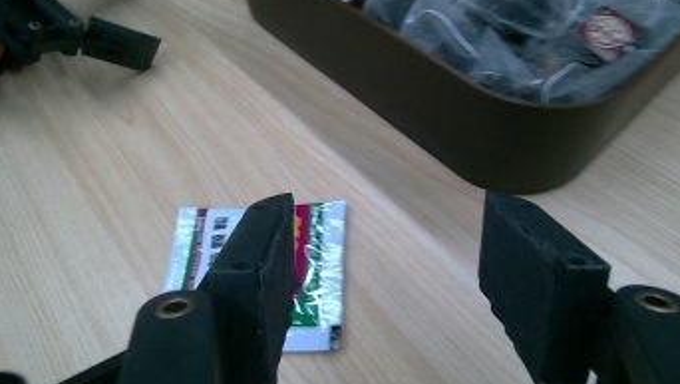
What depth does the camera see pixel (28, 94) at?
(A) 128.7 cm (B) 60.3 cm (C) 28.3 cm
C
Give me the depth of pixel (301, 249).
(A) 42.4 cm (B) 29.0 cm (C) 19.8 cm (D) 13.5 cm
C
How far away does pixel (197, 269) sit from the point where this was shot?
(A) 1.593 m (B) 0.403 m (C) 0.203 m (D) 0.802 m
C
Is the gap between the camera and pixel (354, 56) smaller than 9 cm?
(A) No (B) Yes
A
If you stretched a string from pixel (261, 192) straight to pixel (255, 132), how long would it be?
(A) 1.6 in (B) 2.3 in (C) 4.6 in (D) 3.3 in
A
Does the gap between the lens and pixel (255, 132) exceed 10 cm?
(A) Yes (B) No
A
